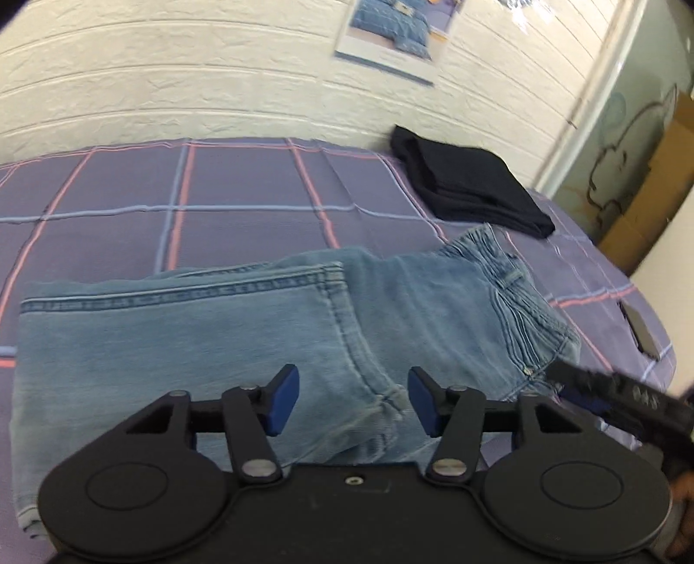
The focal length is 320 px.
| nearer the camera, the spot at pixel (377, 493) or the spot at pixel (356, 378) | The spot at pixel (377, 493). |
| nearer the camera, the spot at pixel (240, 401) or the spot at pixel (403, 356) | The spot at pixel (240, 401). |
| nearer the camera, the spot at pixel (96, 397) or the spot at pixel (176, 260) | The spot at pixel (96, 397). |
